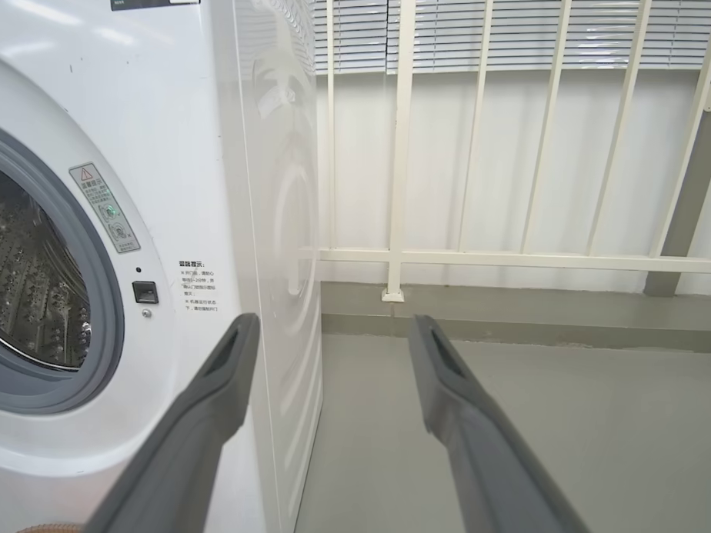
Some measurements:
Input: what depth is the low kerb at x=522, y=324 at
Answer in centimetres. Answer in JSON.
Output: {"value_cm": 119.8}
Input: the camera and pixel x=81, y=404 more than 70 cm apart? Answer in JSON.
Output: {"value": false}
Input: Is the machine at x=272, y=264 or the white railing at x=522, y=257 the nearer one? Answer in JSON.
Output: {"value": "machine"}
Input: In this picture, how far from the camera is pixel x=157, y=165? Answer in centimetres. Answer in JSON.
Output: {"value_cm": 28.8}
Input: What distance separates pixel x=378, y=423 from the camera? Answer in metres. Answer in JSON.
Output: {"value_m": 0.855}
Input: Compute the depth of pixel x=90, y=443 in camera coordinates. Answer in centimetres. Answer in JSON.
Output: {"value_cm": 41.3}
